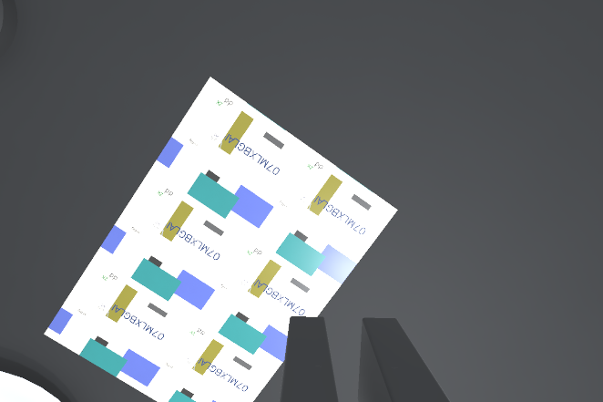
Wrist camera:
**Within 0.05 m, is the end effector aimed at point 332,296? Yes or no?**
No.

**Looking at the image, is the sheet of paper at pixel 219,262 situated on the gripper's left or right?**
Easy: left.

**how far left or right do the fingers have to go to be in line with point 158,356
Roughly is fine.**
For point 158,356: 0.15 m left.

